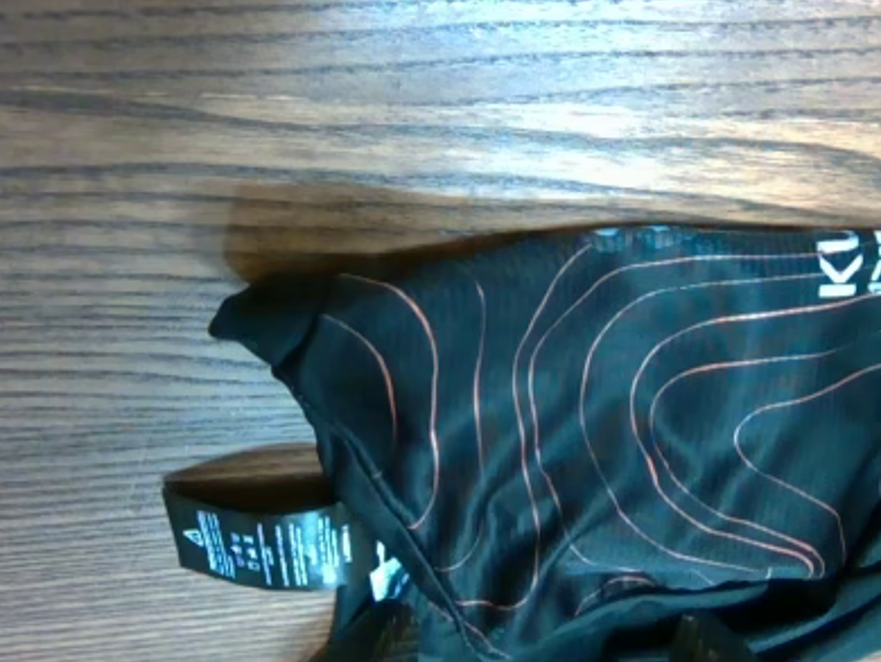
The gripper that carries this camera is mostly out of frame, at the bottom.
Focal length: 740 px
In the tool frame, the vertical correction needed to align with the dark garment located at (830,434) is 3 centimetres down.
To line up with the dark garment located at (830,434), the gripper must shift right.
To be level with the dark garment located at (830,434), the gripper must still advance 11 centimetres.
